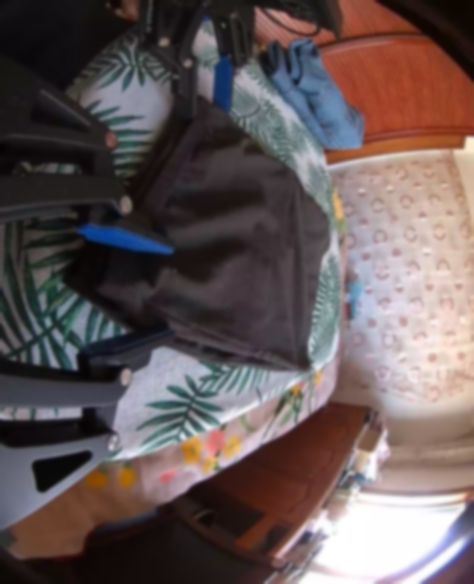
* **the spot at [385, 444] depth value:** 42.7 inches
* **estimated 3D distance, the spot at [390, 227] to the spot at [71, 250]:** 87.5 inches
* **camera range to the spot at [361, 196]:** 69.0 inches
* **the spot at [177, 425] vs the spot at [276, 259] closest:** The spot at [177, 425]
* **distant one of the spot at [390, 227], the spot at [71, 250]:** The spot at [390, 227]
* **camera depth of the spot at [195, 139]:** 5.1 inches
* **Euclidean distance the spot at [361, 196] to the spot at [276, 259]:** 86.4 inches
